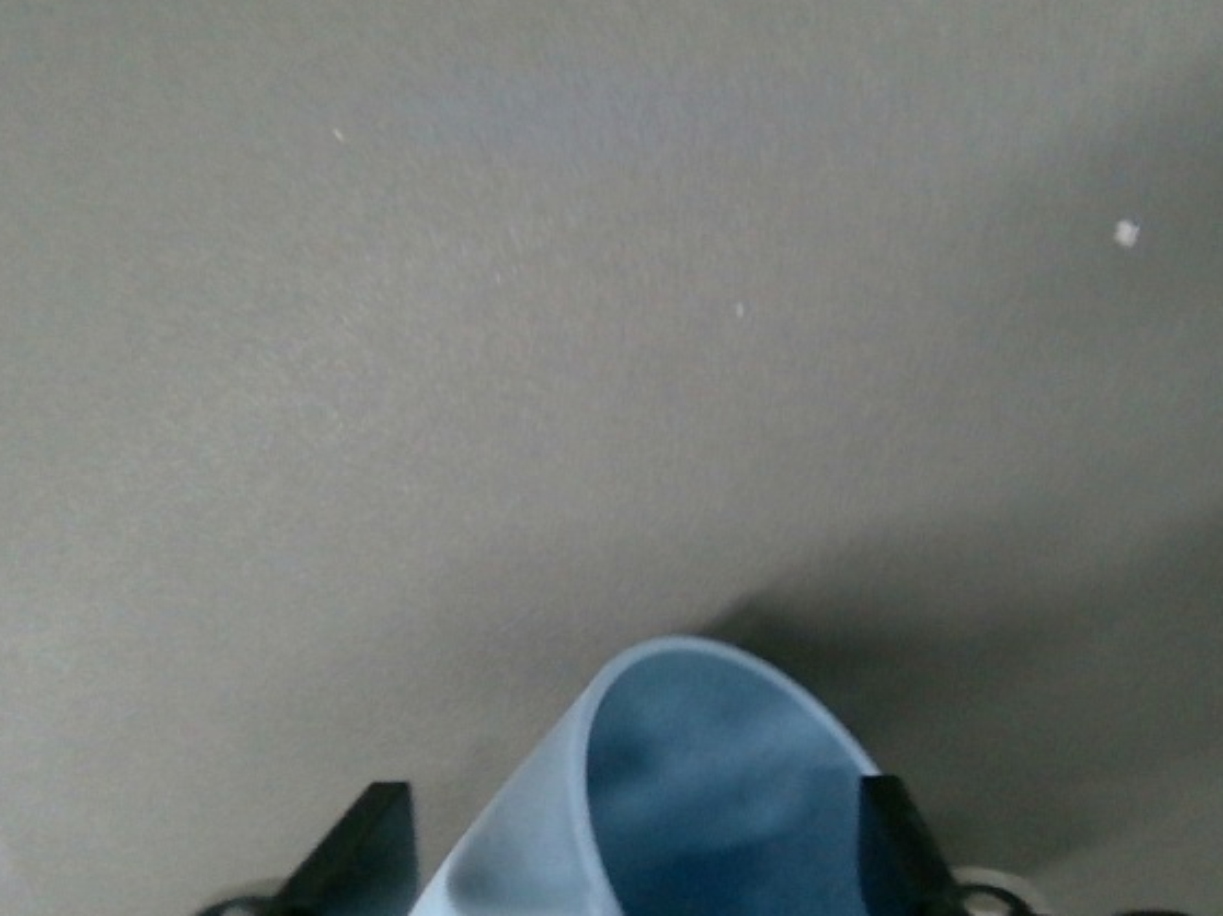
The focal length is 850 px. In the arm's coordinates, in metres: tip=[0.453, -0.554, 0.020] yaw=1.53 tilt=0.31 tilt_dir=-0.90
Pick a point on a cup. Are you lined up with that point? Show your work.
Cup: at (643, 864)
Spot straight below the gripper: (655, 806)
Gap right in the picture ≈ -0.002 m
Gap up in the picture ≈ -0.013 m
Picture right, in the arm's axes = (cos(yaw), sin(yaw)) = (cos(1.53), sin(1.53)) = (0.041, 0.999)
Picture up, in the arm's axes = (-sin(yaw), cos(yaw)) = (-0.999, 0.041)
Move = gap right · picture right + gap up · picture up = -0.002 · (0.041, 0.999) + (-0.013) · (-0.999, 0.041) = (0.013, -0.003) m
New position = tip + move = (0.453, -0.554) + (0.013, -0.003) = (0.466, -0.557) m
Distance to move = √(0.013² + (-0.003)²) = 0.013 m
Lined up (within 0.02 m)? 0.013 < 0.02, so yes
